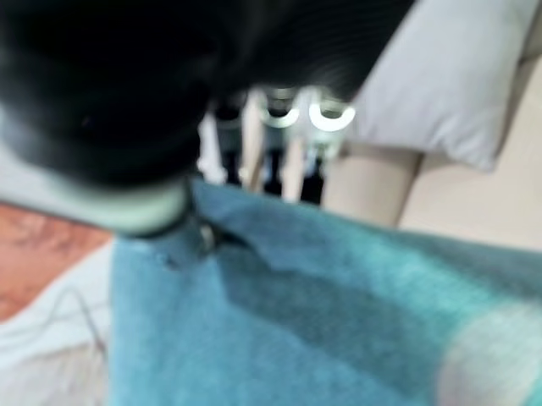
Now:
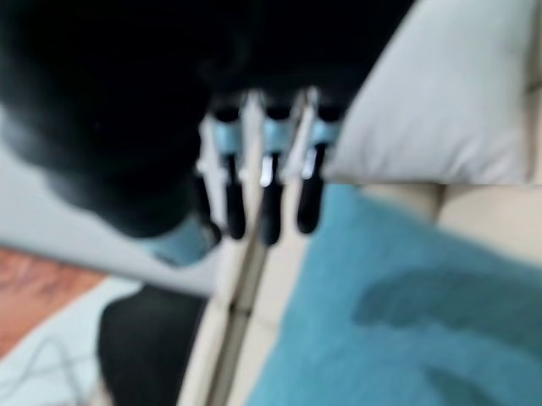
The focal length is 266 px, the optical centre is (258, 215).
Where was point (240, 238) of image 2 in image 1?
[277, 195]
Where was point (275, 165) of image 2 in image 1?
on the gripper
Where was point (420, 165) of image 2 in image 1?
[407, 137]
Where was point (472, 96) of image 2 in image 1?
[456, 77]
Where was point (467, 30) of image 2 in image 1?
[458, 14]
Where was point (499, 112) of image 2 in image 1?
[477, 92]
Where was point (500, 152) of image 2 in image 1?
[473, 128]
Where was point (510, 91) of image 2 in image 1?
[488, 74]
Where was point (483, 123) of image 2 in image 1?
[463, 102]
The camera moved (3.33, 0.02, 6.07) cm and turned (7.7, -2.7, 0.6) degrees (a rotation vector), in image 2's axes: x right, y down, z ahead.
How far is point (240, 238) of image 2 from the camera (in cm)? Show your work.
In image 1: (277, 195)
Lens distortion: small
With the camera's turn undone = (277, 195) rotated by (-7.7, 2.7, -0.6) degrees = (290, 231)
Shift in x = 290 - 240 = 50 px
Pixels from centre = 290 - 258 = 32 px
Depth = (focal length × move right - pixels from centre × move ahead) / shift = (266 × 3.33 - 32 × 6.07) / 50 = (885.78 - 194.24) / 50 = 691.54 / 50 = 13.8 cm
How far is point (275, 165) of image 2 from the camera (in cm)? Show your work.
In image 1: it moves with the camera, so can't triangulate
Depth by eye ≈ 12.7 cm
